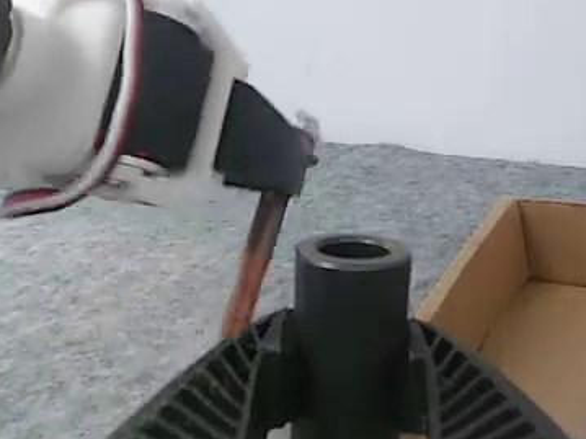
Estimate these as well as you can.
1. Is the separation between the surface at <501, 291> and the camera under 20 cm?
No.
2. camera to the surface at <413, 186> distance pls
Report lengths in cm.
44.6 cm.
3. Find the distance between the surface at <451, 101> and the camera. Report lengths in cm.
47.5 cm.
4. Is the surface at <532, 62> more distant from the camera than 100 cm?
No.
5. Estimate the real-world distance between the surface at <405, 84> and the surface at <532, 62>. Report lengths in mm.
92 mm.
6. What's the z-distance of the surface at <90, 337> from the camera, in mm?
348 mm.
